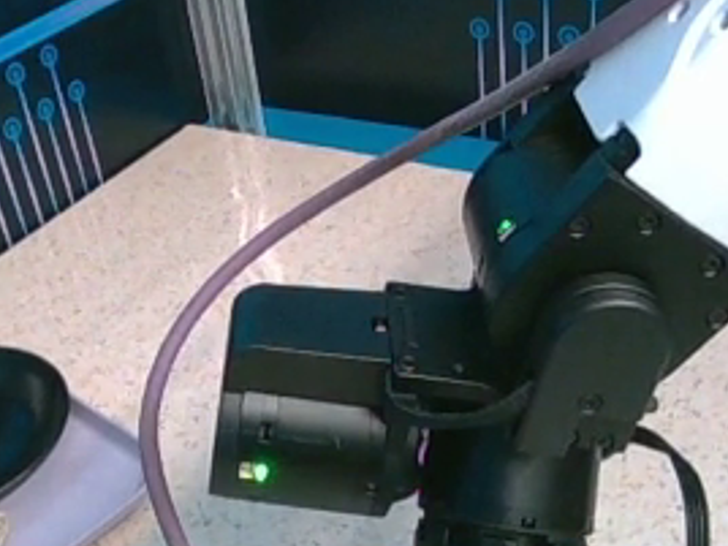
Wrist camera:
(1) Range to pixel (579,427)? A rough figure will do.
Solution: 30 cm
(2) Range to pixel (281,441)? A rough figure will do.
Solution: 32 cm
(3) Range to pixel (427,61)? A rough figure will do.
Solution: 89 cm
